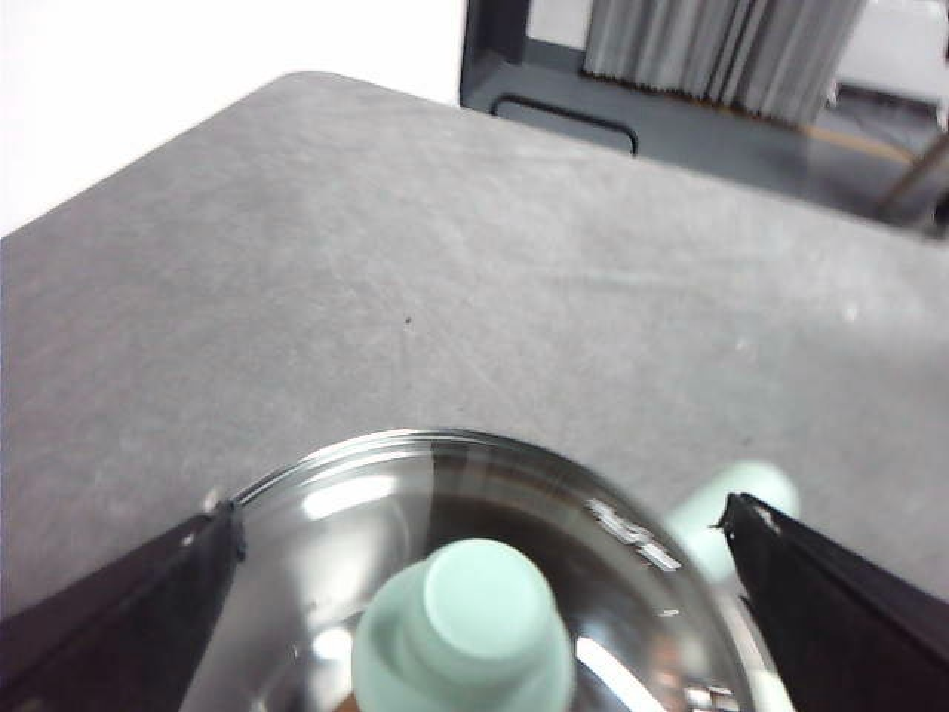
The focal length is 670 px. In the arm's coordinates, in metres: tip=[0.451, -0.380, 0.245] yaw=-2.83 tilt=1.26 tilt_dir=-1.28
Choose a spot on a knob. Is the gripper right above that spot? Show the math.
Knob: at (472, 629)
Spot straight below the gripper: (483, 591)
Gap right in the image ≈ -0.002 m
Gap up in the image ≈ -0.008 m
Image right, in the arm's axes = (cos(yaw), sin(yaw)) = (cos(-2.83), sin(-2.83)) = (-0.952, -0.307)
Image up, in the arm's axes = (-sin(yaw), cos(yaw)) = (0.307, -0.952)
Move = gap right × image right + gap up × image up = -0.002 × (-0.952, -0.307) + (-0.008) × (0.307, -0.952) = (-0.001, 0.008) m
Target = tip + move = (0.451, -0.380) + (-0.001, 0.008) = (0.450, -0.372) m
Distance to move = √((-0.001)² + 0.008²) = 0.008 m
Lined up (within 0.02 m)? 0.008 < 0.02, so yes
